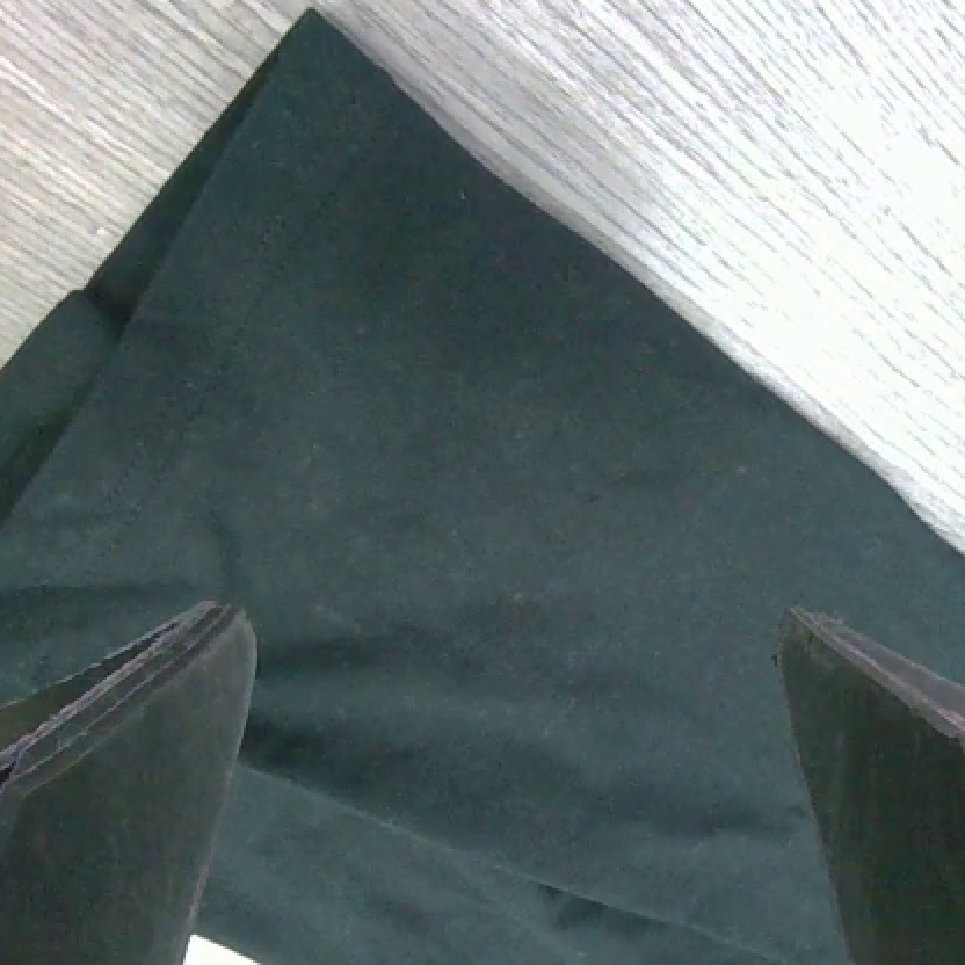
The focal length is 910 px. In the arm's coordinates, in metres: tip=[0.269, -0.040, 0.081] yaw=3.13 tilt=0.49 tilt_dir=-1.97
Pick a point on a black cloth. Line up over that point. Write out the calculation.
Black cloth: at (353, 402)
Going straight down, the gripper lands at: (458, 478)
Gap right in the image ≈ -0.021 m
Gap up in the image ≈ 0.019 m
Image right, in the arm's axes = (cos(yaw), sin(yaw)) = (cos(3.13), sin(3.13)) = (-1.000, 0.012)
Image up, in the arm's axes = (-sin(yaw), cos(yaw)) = (-0.012, -1.000)
Move = gap right * image right + gap up * image up = -0.021 * (-1.000, 0.012) + 0.019 * (-0.012, -1.000) = (0.021, -0.019) m
Goal = tip + move = (0.269, -0.040) + (0.021, -0.019) = (0.290, -0.059) m
Length of the move = sqrt(0.021^2 + (-0.019)^2) = 0.028 m
Lined up to begin with (within 0.02 m)? 0.028 >= 0.02, so no
